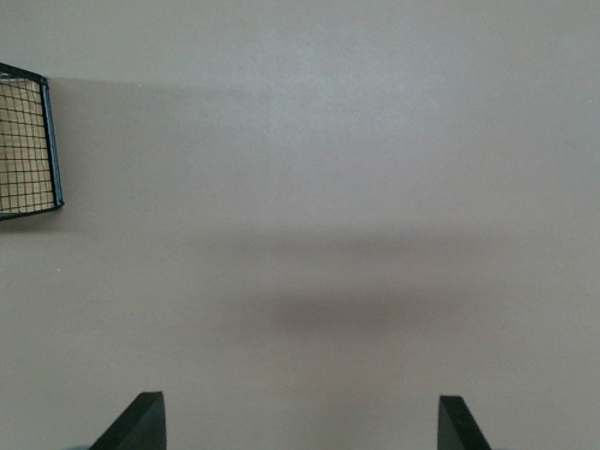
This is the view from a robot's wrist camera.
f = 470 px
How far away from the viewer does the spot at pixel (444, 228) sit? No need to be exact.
0.57 m.

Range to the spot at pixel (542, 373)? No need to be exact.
0.59 m.

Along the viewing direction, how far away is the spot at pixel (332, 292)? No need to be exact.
0.59 m.

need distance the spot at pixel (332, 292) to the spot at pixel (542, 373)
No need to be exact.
0.30 m.

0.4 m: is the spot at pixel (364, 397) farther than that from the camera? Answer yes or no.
Yes.

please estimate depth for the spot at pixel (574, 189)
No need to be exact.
0.55 m.

